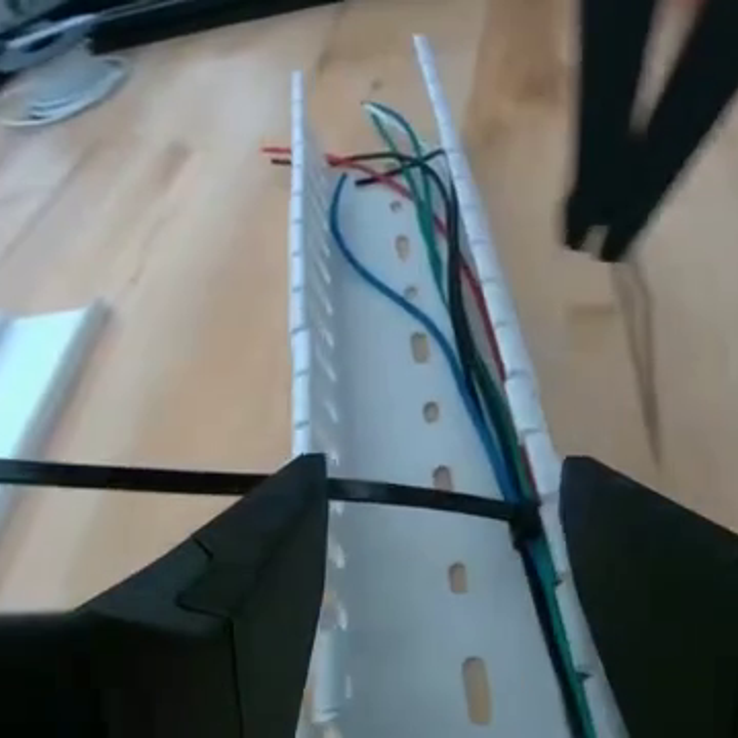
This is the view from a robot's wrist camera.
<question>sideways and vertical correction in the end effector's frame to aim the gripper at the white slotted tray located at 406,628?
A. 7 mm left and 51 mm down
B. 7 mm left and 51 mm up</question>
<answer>A</answer>
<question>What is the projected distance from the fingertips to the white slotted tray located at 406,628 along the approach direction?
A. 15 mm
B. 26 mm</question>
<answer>B</answer>
